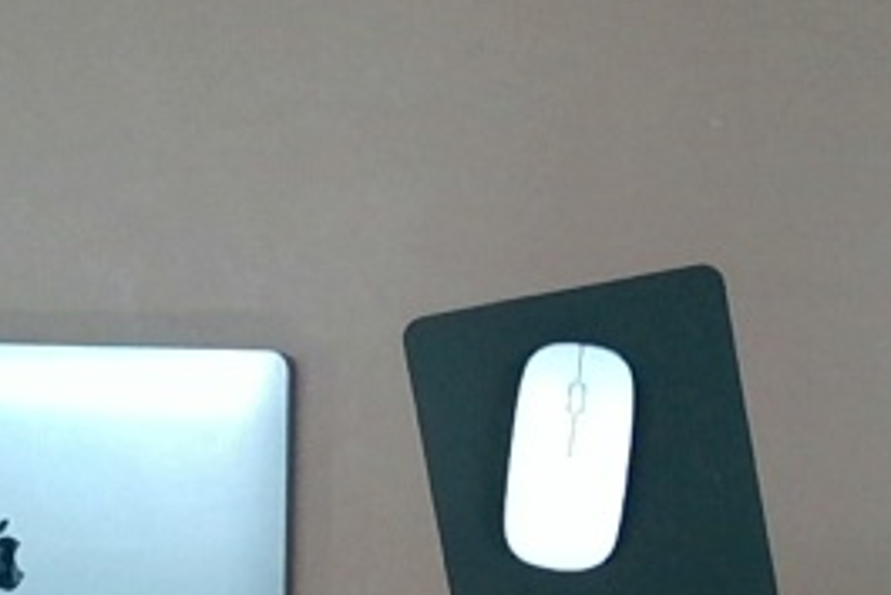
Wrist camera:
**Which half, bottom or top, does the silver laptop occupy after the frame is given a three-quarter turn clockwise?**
Bottom.

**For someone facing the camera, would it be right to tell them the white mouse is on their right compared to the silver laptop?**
No.

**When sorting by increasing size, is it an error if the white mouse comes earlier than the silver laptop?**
No.

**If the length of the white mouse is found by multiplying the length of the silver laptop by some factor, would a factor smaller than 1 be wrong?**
No.

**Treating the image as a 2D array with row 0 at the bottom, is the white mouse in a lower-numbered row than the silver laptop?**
No.

